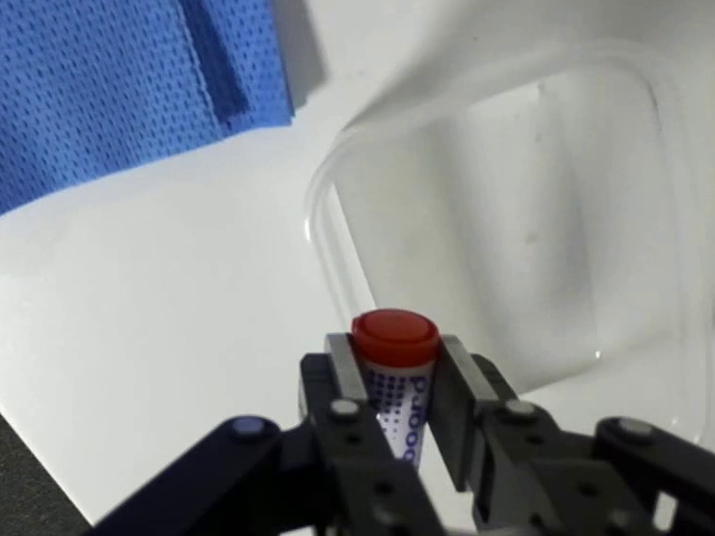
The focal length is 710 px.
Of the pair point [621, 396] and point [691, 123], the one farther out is point [621, 396].
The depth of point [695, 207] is 30.0 cm.
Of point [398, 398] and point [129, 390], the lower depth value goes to point [398, 398].
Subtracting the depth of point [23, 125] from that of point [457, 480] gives -8.3 cm.
